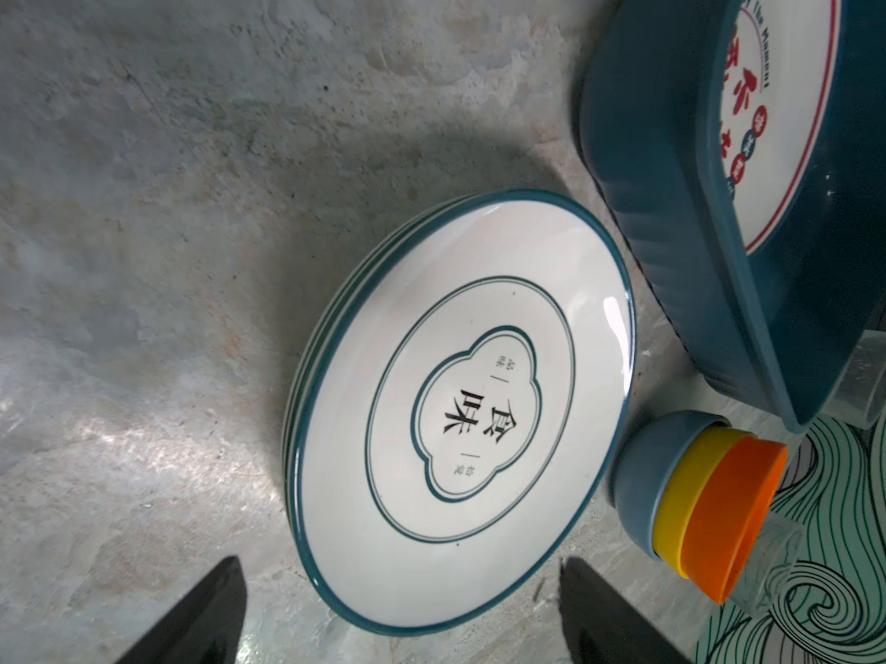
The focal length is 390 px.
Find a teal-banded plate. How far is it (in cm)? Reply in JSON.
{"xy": [458, 404], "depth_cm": 19.0}
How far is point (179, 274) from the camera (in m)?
0.132
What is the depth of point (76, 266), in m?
0.118
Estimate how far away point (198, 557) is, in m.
0.161
